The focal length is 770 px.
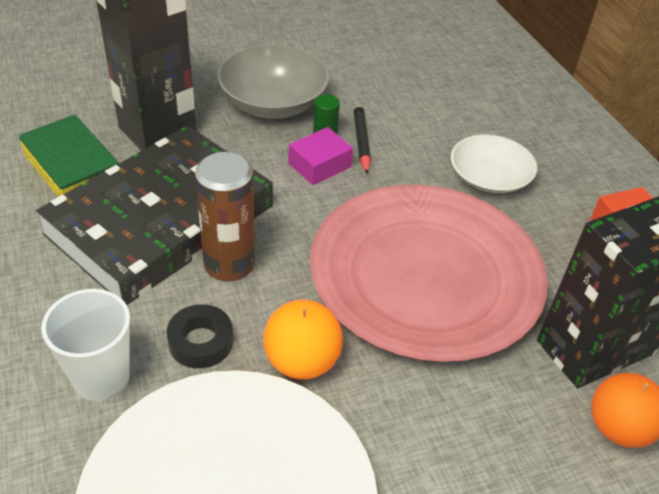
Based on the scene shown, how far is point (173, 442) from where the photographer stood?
2.138 feet

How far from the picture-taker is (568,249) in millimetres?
847

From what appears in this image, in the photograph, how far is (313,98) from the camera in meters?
0.941

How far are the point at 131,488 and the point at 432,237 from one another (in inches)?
16.04

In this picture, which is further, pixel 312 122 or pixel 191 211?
pixel 312 122

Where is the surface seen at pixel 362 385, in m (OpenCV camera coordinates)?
(0.030, 0.128, 0.710)

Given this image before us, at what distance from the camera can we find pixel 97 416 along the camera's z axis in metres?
0.672

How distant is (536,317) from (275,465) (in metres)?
0.292

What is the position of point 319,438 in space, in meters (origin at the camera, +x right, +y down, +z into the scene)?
(-0.009, 0.163, 0.655)

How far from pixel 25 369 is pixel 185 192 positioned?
0.802 feet

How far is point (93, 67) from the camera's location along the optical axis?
1036 millimetres

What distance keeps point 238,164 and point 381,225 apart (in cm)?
20.3

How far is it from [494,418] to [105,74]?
0.678 meters

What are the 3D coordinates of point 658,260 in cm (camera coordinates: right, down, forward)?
(25.8, 1.0, 61.3)

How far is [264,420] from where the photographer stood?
669 mm

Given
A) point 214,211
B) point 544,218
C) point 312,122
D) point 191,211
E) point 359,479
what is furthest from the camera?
point 312,122

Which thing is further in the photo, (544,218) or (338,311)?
(544,218)

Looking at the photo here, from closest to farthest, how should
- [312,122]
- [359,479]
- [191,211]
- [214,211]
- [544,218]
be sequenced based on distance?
[359,479] → [214,211] → [191,211] → [544,218] → [312,122]

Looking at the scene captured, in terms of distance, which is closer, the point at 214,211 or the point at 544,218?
the point at 214,211

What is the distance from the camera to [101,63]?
1043mm

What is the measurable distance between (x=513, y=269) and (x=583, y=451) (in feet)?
0.670

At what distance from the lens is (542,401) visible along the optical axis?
0.710 metres

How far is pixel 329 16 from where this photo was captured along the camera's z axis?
1160 millimetres
